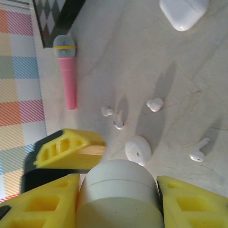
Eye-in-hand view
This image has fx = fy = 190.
Input: Relative to the camera, is point [139, 58] nearer than point [6, 91]? Return a boolean.
Output: True
Input: what depth is point [203, 166] at
(in mm)
Output: 228
Input: How far do you reckon the rounded bud @ [154, 104] is from the white charging case @ [117, 209]? (in mm)
Output: 208
Input: Work out how far point [205, 37] is from point [6, 91]. (in mm)
Output: 710
